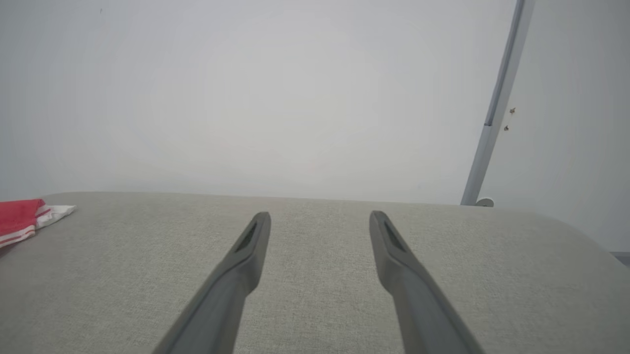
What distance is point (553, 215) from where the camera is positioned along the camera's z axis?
59.9 cm

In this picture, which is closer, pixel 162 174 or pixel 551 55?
pixel 551 55

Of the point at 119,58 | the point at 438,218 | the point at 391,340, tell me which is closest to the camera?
the point at 391,340

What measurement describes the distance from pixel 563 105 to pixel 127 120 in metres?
0.941

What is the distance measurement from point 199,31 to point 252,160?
0.876 ft

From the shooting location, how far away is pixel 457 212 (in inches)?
15.12

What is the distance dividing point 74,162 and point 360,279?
2.448ft

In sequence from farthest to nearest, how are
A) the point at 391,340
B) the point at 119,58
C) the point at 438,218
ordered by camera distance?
the point at 119,58 → the point at 438,218 → the point at 391,340

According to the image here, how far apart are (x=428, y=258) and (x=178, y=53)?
0.549m

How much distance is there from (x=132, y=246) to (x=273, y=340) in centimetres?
24.7

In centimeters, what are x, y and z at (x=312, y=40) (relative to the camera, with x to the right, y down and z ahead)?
(-0.1, -24.8, 44.2)

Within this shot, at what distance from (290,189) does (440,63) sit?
395mm

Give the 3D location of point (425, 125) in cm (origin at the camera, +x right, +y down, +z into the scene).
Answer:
(22.5, -10.4, 49.0)

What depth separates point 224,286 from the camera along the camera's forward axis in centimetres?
7.3

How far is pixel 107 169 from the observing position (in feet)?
1.953

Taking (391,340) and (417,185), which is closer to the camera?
(391,340)

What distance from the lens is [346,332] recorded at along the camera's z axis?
215 mm

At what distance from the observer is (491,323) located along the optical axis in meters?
0.217

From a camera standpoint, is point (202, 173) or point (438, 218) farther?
point (202, 173)

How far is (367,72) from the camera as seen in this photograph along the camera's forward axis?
457 millimetres

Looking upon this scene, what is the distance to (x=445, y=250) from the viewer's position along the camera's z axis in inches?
11.83

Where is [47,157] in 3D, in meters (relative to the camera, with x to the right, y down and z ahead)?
(-0.677, -0.049, 0.595)

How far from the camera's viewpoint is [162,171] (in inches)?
23.06
